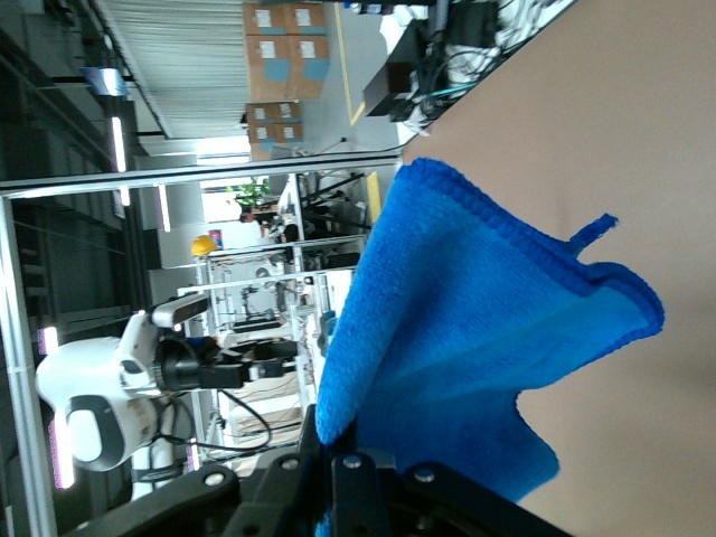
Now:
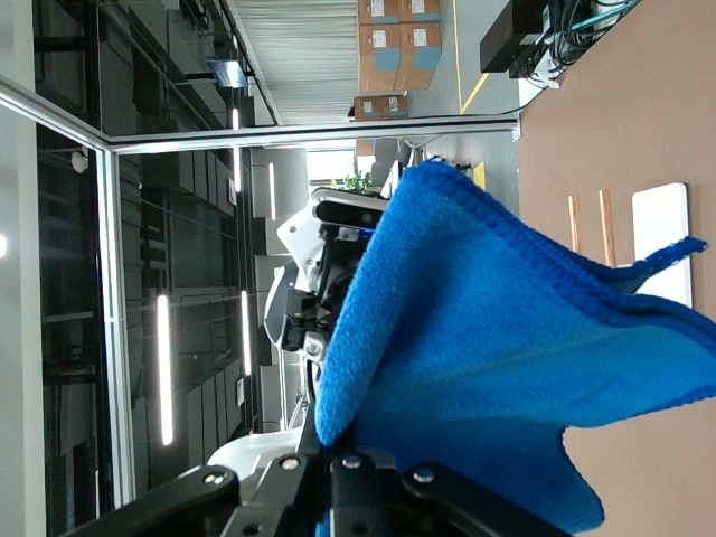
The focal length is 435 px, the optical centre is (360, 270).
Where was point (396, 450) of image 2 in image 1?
moved
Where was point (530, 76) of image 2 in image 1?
[406, 122]
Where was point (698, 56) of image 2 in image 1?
[515, 135]
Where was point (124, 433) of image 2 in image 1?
[38, 481]
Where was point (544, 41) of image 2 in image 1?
[413, 100]
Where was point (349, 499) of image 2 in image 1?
on the gripper
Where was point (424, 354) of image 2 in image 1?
moved
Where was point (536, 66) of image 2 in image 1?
[409, 116]
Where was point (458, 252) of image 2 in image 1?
moved
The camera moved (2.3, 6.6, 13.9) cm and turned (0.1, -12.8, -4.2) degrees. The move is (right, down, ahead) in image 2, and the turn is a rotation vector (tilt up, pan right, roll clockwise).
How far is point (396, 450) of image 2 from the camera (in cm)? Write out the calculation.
Match in image 1: it moved, so can't triangulate
Estimated depth ≈ 15.9 cm
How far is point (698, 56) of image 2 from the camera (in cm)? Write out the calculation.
Match in image 1: (515, 135)
Lens distortion: small
With the camera's turn undone = (515, 135) rotated by (-0.1, 12.8, 4.2) degrees = (647, 137)
Disparity in y = 137 − 56 = 81 px
Pixels from centre = 137 − 270 = -133 px
Depth = (focal length × move down − pixels from centre × move ahead) ÷ disparity = (435 × 6.6 − (-133) × 13.9) ÷ 81 = (2871 − (-1848.7)) ÷ 81 = 4719.7 ÷ 81 = 58.3 cm
